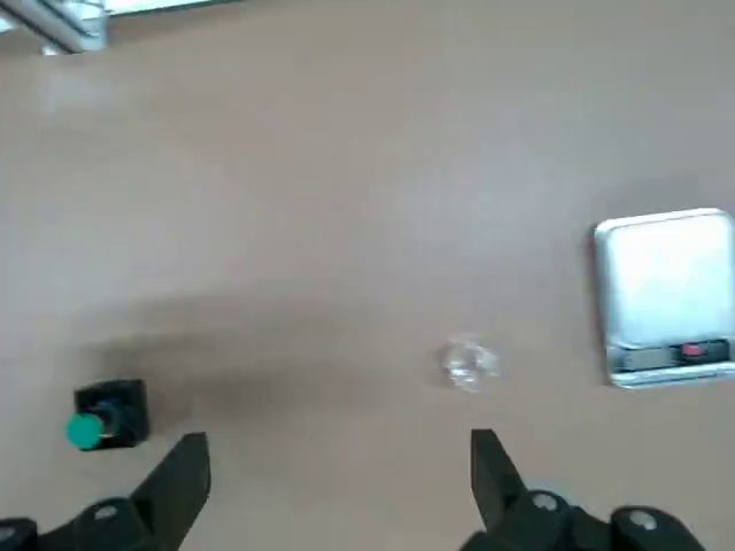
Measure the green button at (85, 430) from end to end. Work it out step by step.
Physical span ≈ 4.0 cm
Edges: (85, 413), (85, 449)
Apparent span = 449 − 413 = 36 px
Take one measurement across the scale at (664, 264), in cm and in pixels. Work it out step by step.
Physical span ≈ 20.2 cm
Edges: (662, 213), (677, 382)
Apparent span = √((677 − 662)² + (382 − 213)²) = 170 px
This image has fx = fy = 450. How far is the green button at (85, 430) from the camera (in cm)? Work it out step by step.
Depth = focal length × physical span / apparent span = 450 × 4.0 / 36 = 50.0 cm
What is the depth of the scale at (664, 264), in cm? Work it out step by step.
Depth = focal length × physical span / apparent span = 450 × 20.2 / 170 = 53.5 cm
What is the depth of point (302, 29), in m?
0.541
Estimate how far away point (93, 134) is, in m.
0.556
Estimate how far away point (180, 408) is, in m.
0.567
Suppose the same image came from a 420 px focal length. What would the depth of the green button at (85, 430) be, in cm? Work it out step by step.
Depth = focal length × physical span / apparent span = 420 × 4.0 / 36 = 46.7 cm
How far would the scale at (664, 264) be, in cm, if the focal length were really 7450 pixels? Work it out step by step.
Depth = focal length × physical span / apparent span = 7450 × 20.2 / 170 = 885.2 cm
